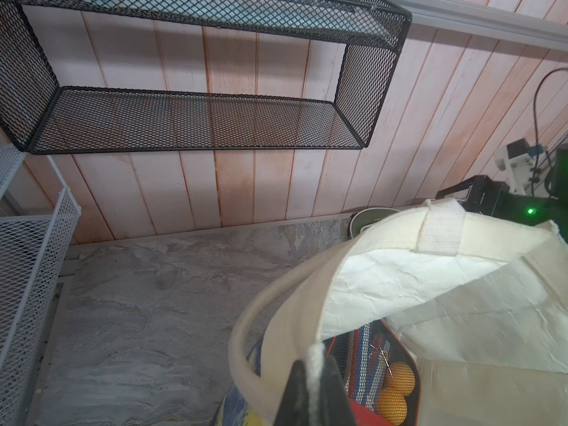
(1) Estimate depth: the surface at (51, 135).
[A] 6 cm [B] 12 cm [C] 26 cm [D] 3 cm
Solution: C
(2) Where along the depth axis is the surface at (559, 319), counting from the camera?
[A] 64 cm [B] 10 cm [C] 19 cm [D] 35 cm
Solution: C
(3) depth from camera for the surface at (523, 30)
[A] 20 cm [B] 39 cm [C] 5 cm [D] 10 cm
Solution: B
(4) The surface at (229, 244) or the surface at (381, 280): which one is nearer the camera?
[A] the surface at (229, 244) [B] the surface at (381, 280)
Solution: B
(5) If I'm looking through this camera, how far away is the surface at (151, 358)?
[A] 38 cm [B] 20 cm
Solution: A
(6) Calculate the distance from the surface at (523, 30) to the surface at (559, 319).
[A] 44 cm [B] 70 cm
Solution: A
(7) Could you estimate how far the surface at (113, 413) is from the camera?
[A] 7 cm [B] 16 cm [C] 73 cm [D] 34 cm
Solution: D
